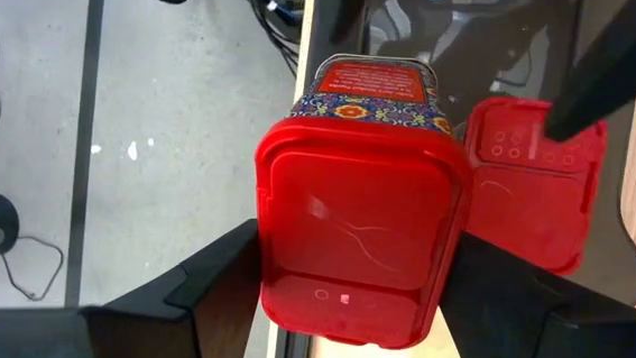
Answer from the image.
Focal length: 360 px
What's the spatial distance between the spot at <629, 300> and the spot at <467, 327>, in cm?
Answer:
18.2 cm or so.
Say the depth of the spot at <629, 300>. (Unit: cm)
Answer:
20.0 cm or so.
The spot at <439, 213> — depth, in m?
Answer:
Somewhere near 0.079 m.
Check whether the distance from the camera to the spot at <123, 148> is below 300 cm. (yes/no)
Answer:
yes
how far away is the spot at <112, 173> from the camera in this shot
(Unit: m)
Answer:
Depth: 1.310 m.
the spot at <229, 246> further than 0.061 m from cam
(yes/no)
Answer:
yes
